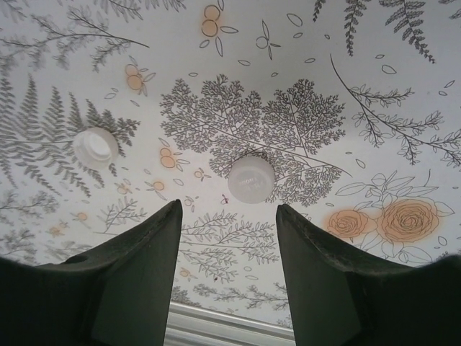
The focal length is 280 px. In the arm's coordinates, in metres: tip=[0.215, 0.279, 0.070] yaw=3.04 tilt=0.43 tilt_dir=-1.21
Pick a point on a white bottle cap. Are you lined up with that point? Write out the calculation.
White bottle cap: at (252, 176)
Going straight down, the gripper lands at: (245, 164)
Offset right in the image ≈ 0.006 m
Offset up in the image ≈ -0.006 m
Image right, in the arm's axes = (cos(yaw), sin(yaw)) = (cos(3.04), sin(3.04)) = (-0.995, 0.101)
Image up, in the arm's axes = (-sin(yaw), cos(yaw)) = (-0.101, -0.995)
Move = offset right × image right + offset up × image up = 0.006 × (-0.995, 0.101) + (-0.006) × (-0.101, -0.995) = (-0.005, 0.007) m
New position = tip + move = (0.215, 0.279) + (-0.005, 0.007) = (0.210, 0.286) m
Length of the move = √((-0.005)² + 0.007²) = 0.009 m
Lined up (within 0.02 m)? 0.009 < 0.02, so yes
